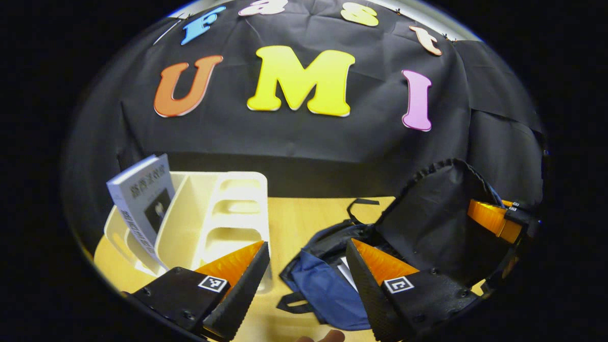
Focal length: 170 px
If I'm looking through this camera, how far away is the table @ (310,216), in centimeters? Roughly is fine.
roughly 50 cm

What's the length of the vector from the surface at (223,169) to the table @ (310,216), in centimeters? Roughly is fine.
roughly 35 cm

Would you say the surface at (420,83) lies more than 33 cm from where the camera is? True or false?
true

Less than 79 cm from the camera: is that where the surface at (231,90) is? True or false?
true

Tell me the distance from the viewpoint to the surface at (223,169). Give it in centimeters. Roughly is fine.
roughly 52 cm

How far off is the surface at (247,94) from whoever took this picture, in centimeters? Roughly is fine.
roughly 46 cm

